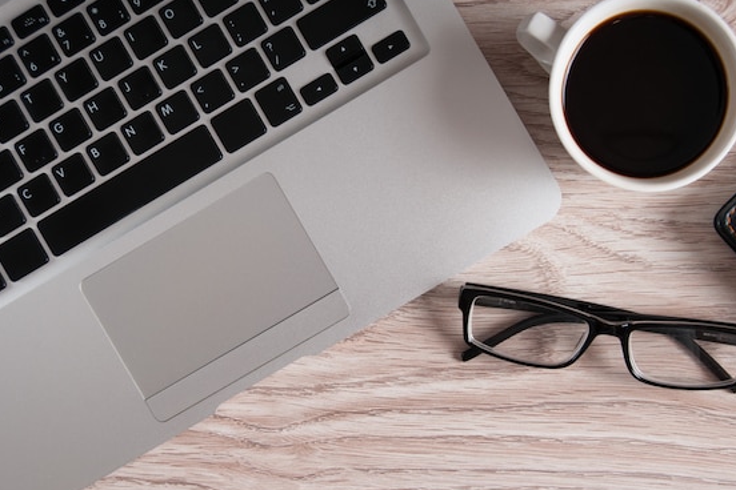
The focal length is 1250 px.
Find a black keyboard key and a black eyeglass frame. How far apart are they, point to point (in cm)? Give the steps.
Black keyboard key: pixel (130, 191), depth ≈ 56.3 cm
Black eyeglass frame: pixel (608, 328), depth ≈ 58.4 cm
Difference in the image plane ≈ 22.8 cm
Depth difference = 58.4 - 56.3 = 2.1 cm
Straight-line distance = sqrt(difference in the image plane^2 + depth difference^2) = sqrt(22.8^2 + 2.1^2) = 22.9 cm
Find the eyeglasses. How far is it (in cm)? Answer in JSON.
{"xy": [584, 321], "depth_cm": 58.7}
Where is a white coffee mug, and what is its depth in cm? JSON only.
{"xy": [619, 5], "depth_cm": 54.1}
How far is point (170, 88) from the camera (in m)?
0.559
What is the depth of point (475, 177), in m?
0.567
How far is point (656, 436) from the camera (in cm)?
59.9
